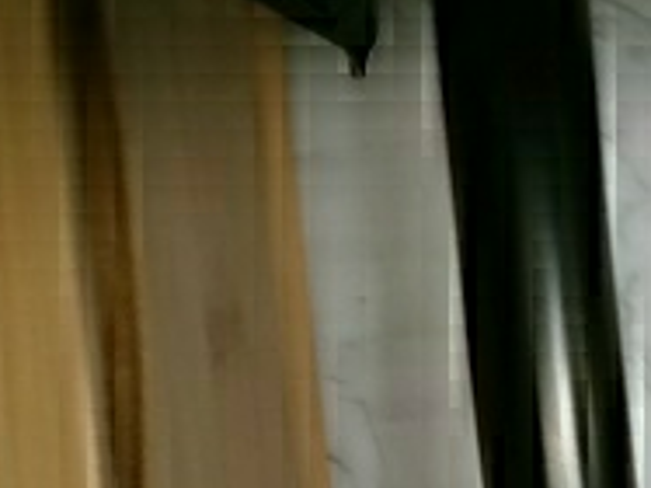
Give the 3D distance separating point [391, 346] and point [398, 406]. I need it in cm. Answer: Approximately 1.3 cm
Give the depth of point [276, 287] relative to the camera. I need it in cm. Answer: Approximately 20.9 cm
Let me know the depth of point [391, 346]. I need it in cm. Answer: Approximately 23.6 cm
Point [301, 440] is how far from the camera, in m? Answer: Approximately 0.213 m
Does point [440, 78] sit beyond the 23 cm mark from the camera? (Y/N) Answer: N
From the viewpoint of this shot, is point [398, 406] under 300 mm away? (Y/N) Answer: Y
